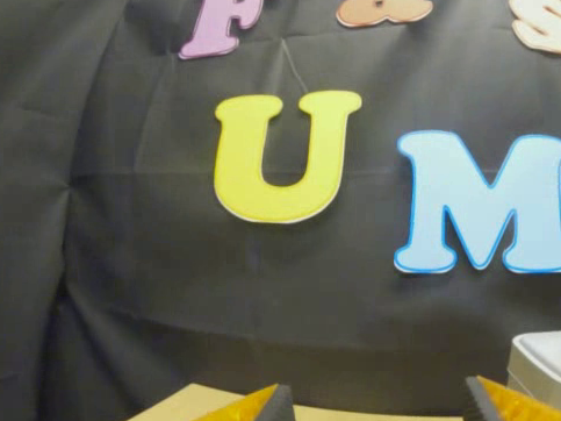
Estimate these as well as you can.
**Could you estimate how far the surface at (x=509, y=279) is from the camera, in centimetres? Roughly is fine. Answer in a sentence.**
The surface at (x=509, y=279) has a depth from the camera of 65 cm.

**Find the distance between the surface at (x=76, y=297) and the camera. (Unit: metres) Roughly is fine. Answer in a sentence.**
In camera coordinates, the surface at (x=76, y=297) has a depth of 0.96 m.

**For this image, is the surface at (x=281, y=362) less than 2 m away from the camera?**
Yes.

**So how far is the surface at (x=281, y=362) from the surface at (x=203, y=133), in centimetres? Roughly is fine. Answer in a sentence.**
The segment joining the surface at (x=281, y=362) and the surface at (x=203, y=133) has a length of 65 cm.

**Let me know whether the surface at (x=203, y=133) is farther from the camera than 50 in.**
No.

